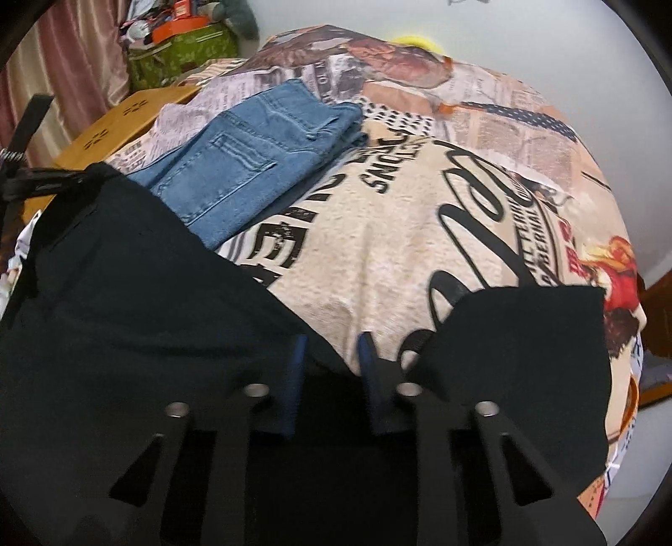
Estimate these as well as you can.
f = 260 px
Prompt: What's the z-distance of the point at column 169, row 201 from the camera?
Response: 23.0 centimeters

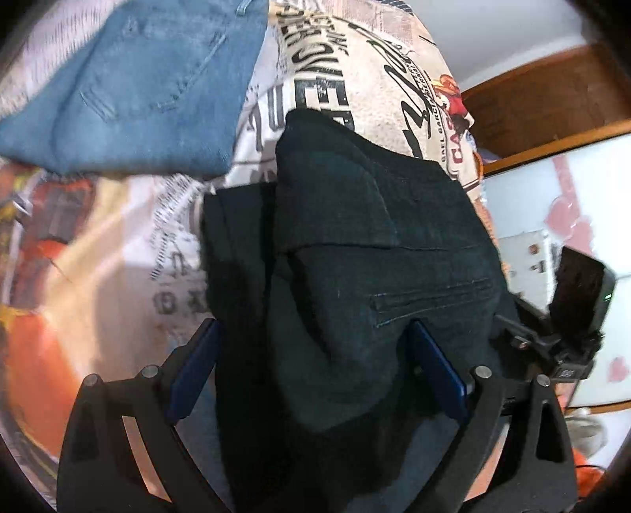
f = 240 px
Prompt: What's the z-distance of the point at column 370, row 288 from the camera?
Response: 9.5 centimeters

